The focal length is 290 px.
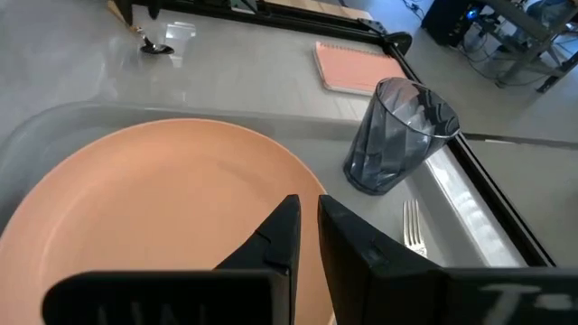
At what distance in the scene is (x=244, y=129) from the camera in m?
0.308

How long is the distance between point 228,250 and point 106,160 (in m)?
0.136

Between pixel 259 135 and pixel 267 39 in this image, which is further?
pixel 267 39

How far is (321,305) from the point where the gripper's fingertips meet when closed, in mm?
172

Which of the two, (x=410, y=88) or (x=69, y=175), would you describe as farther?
(x=410, y=88)

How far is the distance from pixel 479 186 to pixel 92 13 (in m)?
0.619

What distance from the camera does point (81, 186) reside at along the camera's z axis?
24.7cm

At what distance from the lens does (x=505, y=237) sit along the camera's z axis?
36.0 cm

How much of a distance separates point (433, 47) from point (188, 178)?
3.171 m

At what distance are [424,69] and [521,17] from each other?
3.641ft

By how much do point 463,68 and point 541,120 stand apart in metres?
0.764

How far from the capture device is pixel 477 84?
2.545 metres

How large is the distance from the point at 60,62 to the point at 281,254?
424 millimetres

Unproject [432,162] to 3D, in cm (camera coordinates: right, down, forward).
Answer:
(19.6, 0.2, 39.4)

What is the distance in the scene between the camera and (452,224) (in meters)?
0.333

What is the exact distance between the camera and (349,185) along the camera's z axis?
0.346 m

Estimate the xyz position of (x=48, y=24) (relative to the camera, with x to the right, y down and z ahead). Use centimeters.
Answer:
(-32.5, -18.5, 39.6)

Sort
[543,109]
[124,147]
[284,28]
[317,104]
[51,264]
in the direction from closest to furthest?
1. [51,264]
2. [124,147]
3. [317,104]
4. [284,28]
5. [543,109]

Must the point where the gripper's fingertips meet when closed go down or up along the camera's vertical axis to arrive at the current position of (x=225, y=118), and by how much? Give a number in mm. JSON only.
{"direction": "up", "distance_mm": 68}

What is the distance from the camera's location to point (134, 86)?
1.185 feet

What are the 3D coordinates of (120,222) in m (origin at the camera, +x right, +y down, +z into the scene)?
(-0.142, 0.053, 0.250)

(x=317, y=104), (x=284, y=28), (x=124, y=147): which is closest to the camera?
(x=124, y=147)

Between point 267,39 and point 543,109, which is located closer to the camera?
point 267,39

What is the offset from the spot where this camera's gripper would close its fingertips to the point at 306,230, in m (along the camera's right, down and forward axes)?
(0.009, 0.050, 0.181)

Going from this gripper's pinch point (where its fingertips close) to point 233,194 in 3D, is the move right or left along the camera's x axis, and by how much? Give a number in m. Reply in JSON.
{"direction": "left", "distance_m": 0.064}

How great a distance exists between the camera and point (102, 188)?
10.25 inches

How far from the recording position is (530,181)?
185.3 centimetres
